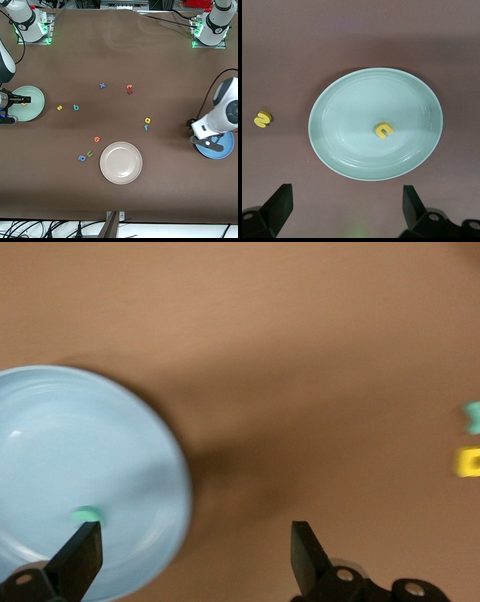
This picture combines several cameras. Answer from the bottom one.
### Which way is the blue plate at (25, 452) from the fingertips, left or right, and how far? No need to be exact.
Measured left/right from the fingertips, the blue plate at (25, 452) sits 14cm left.

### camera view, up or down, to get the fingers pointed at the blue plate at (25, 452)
For pointing at the blue plate at (25, 452), the required shift in the wrist image is up.

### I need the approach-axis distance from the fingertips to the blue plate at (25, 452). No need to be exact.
For the fingertips to be even with the blue plate at (25, 452), the arm must advance 9cm.

